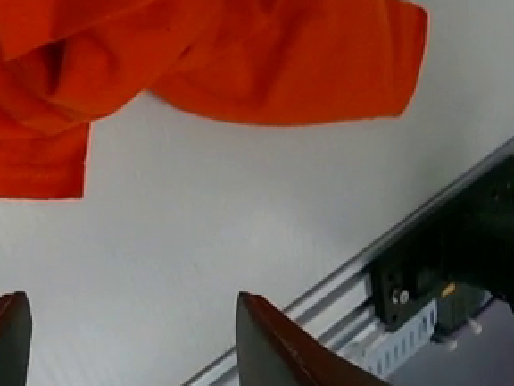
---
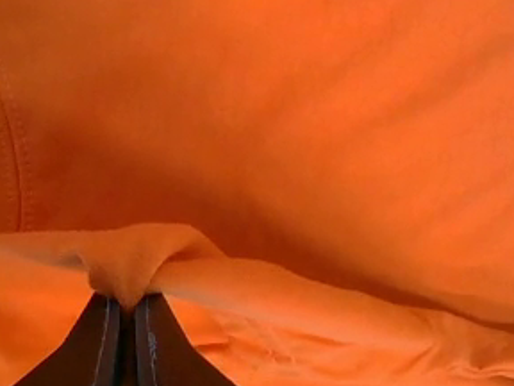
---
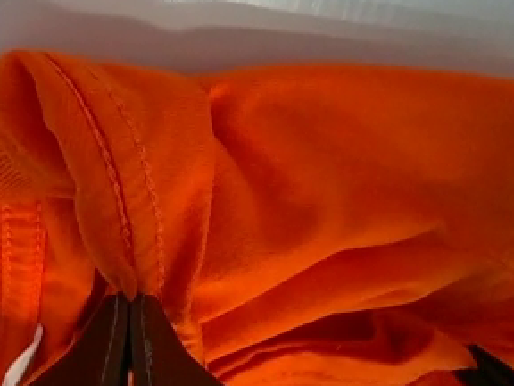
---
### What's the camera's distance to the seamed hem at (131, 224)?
13.9 centimeters

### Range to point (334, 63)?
16.9 centimeters

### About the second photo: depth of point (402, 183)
26.3 centimeters

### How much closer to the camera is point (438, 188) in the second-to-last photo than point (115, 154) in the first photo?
10.1 centimeters

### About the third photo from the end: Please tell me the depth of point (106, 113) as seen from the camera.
28.6 centimeters

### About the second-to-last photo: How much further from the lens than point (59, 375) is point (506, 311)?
19.2 centimeters

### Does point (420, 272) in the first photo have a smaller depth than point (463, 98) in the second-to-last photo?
no

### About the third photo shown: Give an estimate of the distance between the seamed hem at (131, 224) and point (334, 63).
6.4 centimeters

